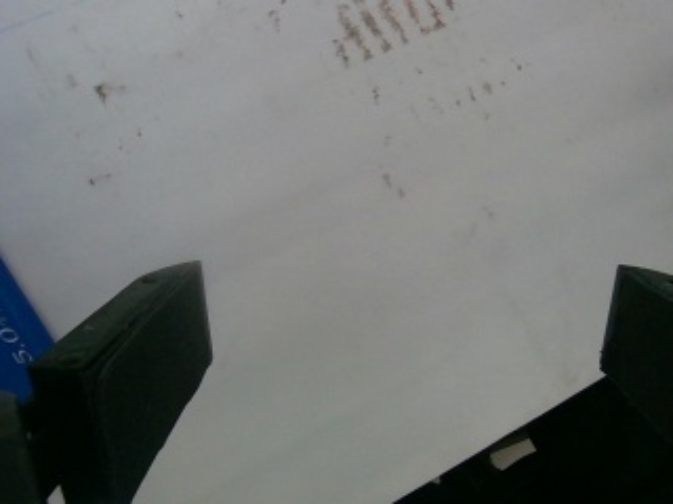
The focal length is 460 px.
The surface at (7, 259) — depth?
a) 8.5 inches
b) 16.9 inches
a
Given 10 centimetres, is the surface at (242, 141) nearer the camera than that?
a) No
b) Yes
a
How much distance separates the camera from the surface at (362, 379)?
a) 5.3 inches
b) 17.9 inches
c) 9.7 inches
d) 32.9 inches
c
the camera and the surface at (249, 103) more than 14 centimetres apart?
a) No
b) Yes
b
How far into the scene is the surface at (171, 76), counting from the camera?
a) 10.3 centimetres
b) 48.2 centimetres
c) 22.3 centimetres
c
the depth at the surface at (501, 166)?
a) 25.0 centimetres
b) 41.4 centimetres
a
